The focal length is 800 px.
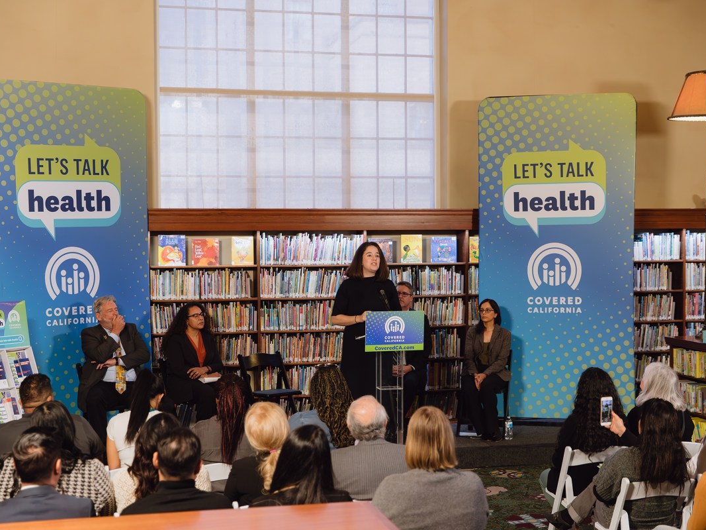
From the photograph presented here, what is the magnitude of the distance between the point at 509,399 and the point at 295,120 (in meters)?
3.61

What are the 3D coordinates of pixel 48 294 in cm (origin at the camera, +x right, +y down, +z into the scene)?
(-261, 25, 687)

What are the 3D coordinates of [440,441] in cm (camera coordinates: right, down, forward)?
(33, 67, 302)

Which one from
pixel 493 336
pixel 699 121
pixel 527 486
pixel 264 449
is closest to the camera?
pixel 264 449

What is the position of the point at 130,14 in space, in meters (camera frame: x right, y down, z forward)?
(-2.19, -2.46, 7.89)

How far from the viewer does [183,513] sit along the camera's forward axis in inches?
78.8

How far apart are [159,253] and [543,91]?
4404mm

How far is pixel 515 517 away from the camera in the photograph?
5.22 metres

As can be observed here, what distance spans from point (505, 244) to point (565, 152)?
100 centimetres

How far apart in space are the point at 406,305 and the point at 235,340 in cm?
168

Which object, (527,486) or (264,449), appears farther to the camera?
(527,486)

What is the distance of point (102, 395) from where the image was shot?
260 inches

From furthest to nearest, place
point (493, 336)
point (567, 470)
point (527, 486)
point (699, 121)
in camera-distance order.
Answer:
point (699, 121) > point (493, 336) > point (527, 486) > point (567, 470)

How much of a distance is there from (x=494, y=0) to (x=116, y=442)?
6.38 m

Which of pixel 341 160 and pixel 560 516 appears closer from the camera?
pixel 560 516

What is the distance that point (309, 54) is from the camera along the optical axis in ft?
27.7

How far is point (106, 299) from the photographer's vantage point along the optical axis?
269 inches

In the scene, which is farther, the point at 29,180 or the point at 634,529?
the point at 29,180

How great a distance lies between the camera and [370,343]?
5.28 metres

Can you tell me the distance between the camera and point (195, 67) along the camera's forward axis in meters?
8.23

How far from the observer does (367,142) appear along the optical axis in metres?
8.66

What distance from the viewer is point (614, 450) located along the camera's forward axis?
4.15m

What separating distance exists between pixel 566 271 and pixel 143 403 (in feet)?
14.5
